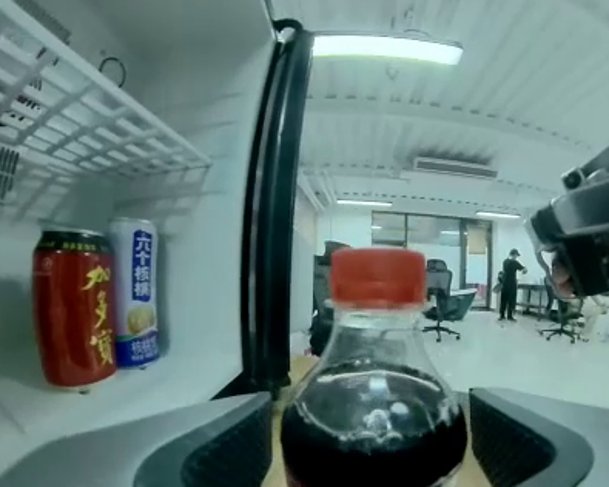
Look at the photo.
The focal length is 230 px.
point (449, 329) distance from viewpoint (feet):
12
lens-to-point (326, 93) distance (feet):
9
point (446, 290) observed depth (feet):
10
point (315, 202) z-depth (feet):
17
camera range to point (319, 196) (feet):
18
